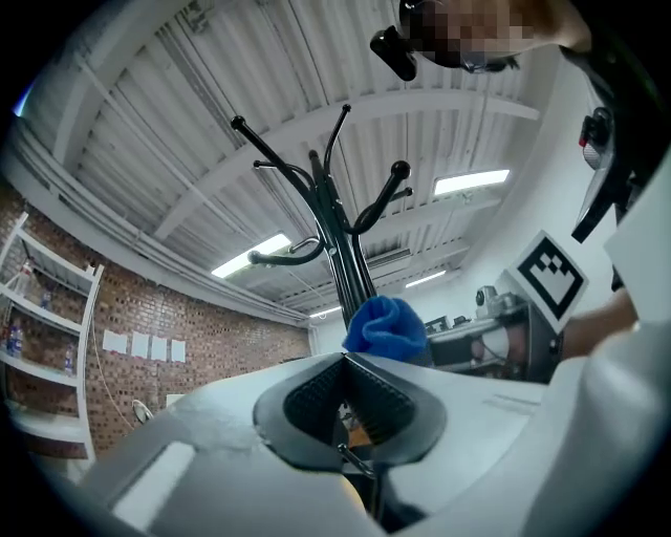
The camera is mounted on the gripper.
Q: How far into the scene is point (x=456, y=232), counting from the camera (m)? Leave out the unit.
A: 4.01
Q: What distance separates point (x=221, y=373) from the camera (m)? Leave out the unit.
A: 2.07
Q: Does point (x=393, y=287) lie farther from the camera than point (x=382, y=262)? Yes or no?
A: Yes
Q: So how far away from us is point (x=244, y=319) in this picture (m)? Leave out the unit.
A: 3.13
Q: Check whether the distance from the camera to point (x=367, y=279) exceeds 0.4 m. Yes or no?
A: No
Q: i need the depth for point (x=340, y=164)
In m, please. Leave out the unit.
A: 1.59
